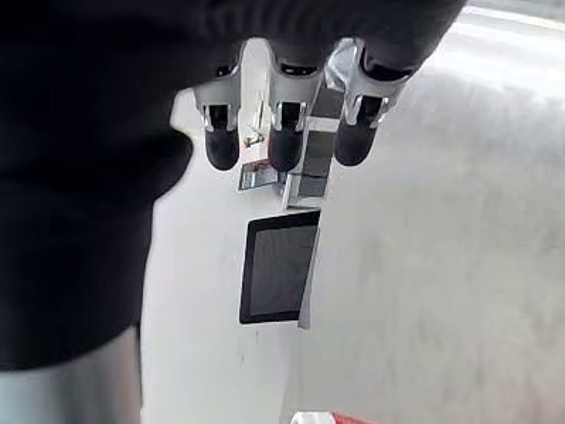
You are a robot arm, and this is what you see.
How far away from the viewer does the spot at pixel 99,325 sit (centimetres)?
It's about 6 centimetres away.
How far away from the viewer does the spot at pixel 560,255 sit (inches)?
About 8 inches.
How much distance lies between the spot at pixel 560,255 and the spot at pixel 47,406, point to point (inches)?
Estimated: 8 inches.
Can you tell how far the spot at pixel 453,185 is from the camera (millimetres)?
Depth: 310 millimetres.
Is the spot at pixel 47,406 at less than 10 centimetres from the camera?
yes
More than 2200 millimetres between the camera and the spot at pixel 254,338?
no
